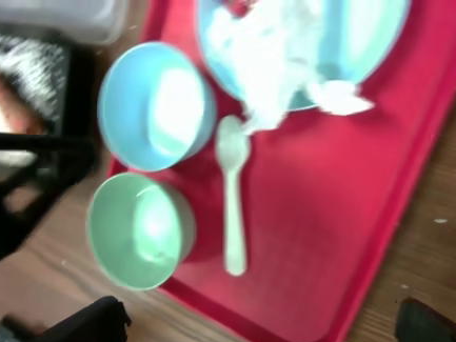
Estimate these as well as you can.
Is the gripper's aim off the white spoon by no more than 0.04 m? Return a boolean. false
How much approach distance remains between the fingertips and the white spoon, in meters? roughly 0.227 m
